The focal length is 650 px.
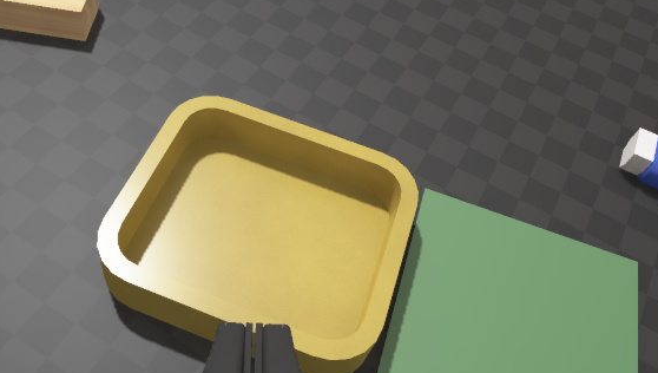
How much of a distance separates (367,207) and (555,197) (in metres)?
0.098

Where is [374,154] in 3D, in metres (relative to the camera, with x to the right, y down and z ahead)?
(0.020, -0.015, 0.294)

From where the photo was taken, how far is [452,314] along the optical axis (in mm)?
279

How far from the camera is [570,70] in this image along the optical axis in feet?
1.275

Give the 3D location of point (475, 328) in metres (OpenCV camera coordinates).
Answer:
(0.060, 0.059, 0.278)

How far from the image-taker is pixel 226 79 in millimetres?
337

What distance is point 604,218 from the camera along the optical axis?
12.91 inches

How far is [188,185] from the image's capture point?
0.291m

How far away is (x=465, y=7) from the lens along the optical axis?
1.334 ft

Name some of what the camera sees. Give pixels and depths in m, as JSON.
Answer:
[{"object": "tile", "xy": [515, 332], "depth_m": 0.280}, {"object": "tray", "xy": [261, 231], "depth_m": 0.284}]

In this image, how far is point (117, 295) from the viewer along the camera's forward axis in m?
0.253

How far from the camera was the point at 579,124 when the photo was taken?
0.363 m
